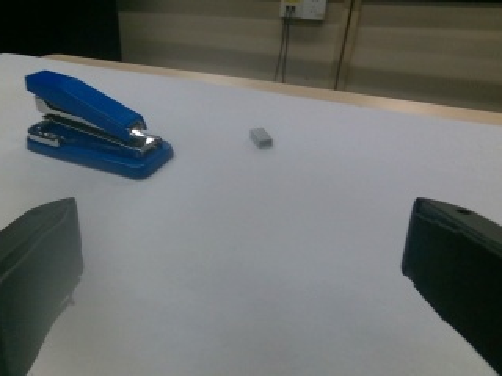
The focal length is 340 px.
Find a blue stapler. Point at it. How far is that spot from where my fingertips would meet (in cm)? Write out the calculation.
Where the fingertips would meet: pixel (236, 207), depth ≈ 11.2 cm
Blue stapler: pixel (88, 133), depth ≈ 28.1 cm
Ahead = object depth - fingertip depth = 28.1 - 11.2 = 16.9 cm
Right of the fingertips ≈ -10.9 cm
Down from the fingertips ≈ -5.1 cm
Total distance = √(ahead² + right² + down²) = √(16.9² + (-10.9)² + (-5.1)²) = 20.7 cm
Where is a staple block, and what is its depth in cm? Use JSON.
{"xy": [262, 138], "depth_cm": 29.8}
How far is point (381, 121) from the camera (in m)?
0.337
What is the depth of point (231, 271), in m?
0.186
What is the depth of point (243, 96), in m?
0.401
